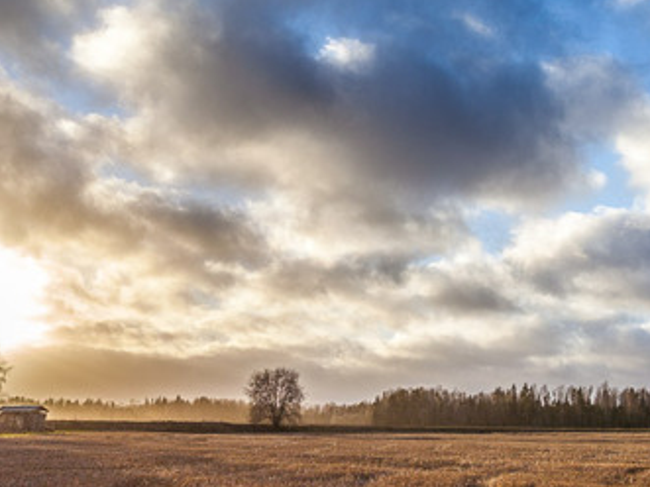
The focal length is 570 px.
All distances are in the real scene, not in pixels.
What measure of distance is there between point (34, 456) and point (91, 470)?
9.09 metres

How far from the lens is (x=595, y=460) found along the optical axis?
99.0 feet

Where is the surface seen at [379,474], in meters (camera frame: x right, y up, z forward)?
(2.27, -9.60, 22.29)

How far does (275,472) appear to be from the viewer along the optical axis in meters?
22.0

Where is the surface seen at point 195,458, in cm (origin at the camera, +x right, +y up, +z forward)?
(-664, -1138, 2863)

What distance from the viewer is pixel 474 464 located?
1091 inches

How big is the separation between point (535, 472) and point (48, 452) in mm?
26002

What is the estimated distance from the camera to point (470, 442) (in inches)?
2002

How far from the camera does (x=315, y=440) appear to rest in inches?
1987

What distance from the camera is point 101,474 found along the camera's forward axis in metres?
20.4

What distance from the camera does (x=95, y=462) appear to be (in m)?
25.2

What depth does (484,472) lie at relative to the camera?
23913 millimetres

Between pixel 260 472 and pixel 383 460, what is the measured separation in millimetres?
9169

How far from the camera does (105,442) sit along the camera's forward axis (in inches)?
1700

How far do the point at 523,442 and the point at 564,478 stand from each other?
107 ft

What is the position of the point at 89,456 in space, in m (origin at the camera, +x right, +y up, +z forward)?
(-12.05, -11.23, 28.63)
